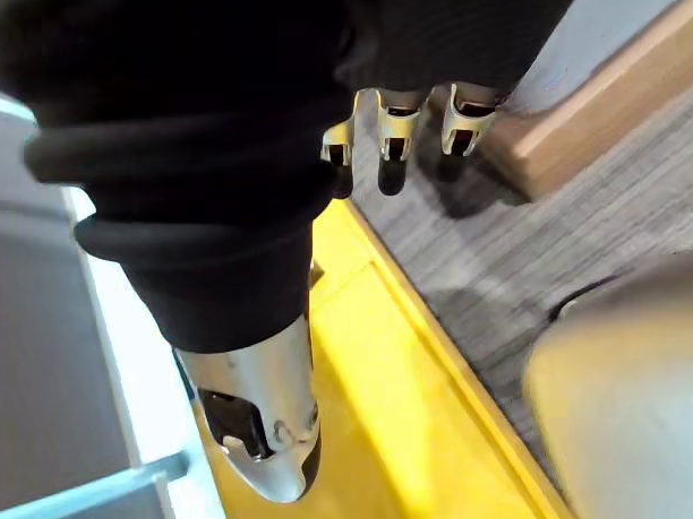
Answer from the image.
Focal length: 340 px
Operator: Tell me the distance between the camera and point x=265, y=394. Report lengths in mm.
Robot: The depth of point x=265, y=394 is 77 mm.
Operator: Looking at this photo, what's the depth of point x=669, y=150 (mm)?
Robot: Point x=669, y=150 appears at a camera distance of 508 mm.
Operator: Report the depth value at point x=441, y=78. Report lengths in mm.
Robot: The distance between the camera and point x=441, y=78 comes out to 75 mm.
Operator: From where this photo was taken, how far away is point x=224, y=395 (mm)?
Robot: The depth of point x=224, y=395 is 75 mm.
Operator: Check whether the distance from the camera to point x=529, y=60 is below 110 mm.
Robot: Yes.
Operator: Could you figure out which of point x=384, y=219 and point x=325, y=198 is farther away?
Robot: As for point x=384, y=219 and point x=325, y=198, the farther away is point x=384, y=219.
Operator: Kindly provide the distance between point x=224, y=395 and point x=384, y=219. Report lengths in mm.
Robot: The distance from point x=224, y=395 to point x=384, y=219 is 646 mm.
